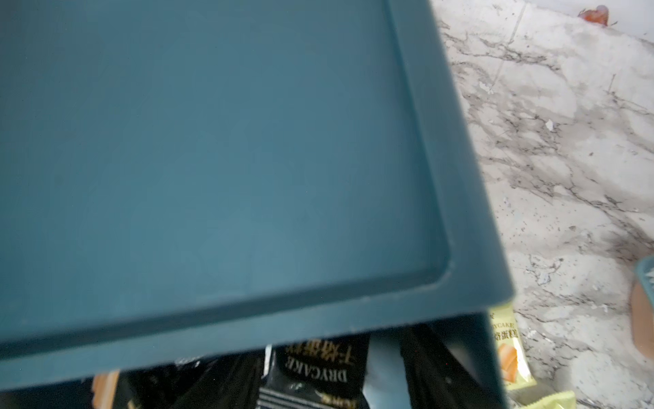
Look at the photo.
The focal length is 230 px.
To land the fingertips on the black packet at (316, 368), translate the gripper 6 mm to the left, 17 mm down and 3 mm back.
